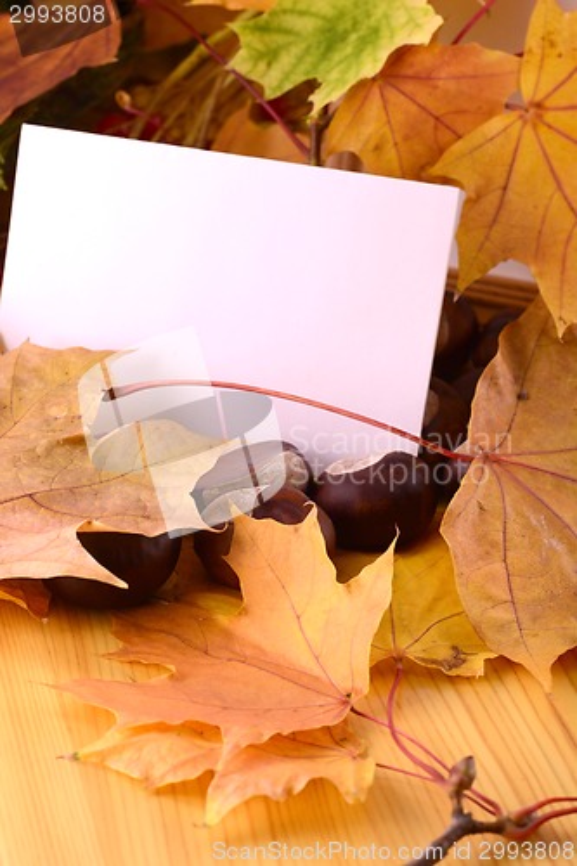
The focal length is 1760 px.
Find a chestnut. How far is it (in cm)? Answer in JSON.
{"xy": [269, 508], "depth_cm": 42.5}
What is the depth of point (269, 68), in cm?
45.3
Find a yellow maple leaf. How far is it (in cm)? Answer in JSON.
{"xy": [257, 641], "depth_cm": 39.4}
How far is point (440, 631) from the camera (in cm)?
41.3
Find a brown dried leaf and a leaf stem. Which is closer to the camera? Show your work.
Brown dried leaf: pixel (239, 768), depth ≈ 36.6 cm
Leaf stem: pixel (285, 397), depth ≈ 41.8 cm
Comparison: 36.6 < 41.8
Answer: brown dried leaf
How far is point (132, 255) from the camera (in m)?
0.449
